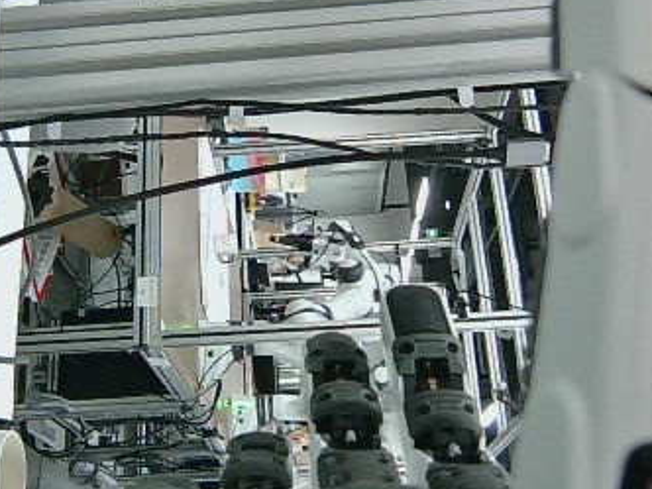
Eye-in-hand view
shallower of the surface at <18, 87> and the surface at <572, 89>: The surface at <572, 89>.
measured depth of the surface at <472, 18>: 498 millimetres.
estimated 3D distance, the surface at <342, 385> to the surface at <472, 18>: 325 millimetres.
the surface at <156, 14> depth value: 499 millimetres.
the surface at <444, 364> to the surface at <18, 87> straight line: 353 millimetres.
d(the surface at <572, 89>, the surface at <156, 14>): 463 millimetres.
the surface at <444, 364> camera depth: 227 millimetres.
